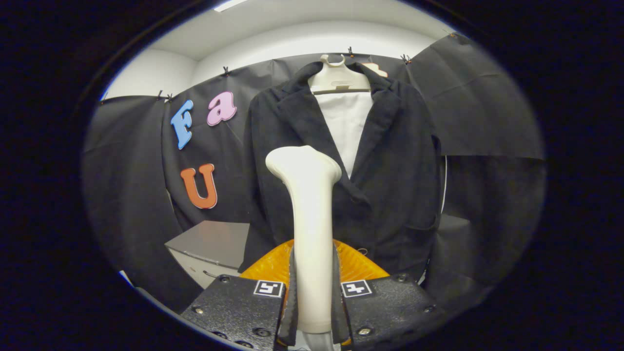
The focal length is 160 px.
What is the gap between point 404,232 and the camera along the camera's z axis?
0.261 metres

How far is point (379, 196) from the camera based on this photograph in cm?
27.2

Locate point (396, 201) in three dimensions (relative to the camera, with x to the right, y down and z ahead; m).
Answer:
(0.150, 0.050, 0.267)

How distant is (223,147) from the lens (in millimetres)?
729

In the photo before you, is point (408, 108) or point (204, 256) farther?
point (204, 256)

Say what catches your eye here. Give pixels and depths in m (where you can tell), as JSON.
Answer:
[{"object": "grey box-like cabinet", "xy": [212, 243], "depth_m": 0.411}, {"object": "black cloth wall", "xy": [131, 185]}, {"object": "black jacket", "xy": [390, 161], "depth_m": 0.268}, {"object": "white panel", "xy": [346, 126], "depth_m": 0.280}, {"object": "cream hanger", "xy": [339, 78]}, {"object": "garment steamer", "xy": [309, 219]}]

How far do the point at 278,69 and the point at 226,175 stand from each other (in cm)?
72.9

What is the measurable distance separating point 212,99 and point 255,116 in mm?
713

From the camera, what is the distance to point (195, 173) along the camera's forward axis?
0.739 metres

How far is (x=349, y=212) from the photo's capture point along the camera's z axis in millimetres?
264

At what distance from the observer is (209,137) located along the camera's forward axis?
708 mm

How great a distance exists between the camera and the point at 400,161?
0.869 feet

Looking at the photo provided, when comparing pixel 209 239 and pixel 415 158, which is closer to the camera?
pixel 415 158

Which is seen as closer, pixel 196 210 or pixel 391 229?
pixel 391 229

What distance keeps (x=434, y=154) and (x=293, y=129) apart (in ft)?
0.966

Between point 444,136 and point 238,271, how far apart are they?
101.6cm

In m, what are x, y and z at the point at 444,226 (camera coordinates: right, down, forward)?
(0.756, 0.330, 0.645)

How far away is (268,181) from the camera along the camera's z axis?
28.6 centimetres
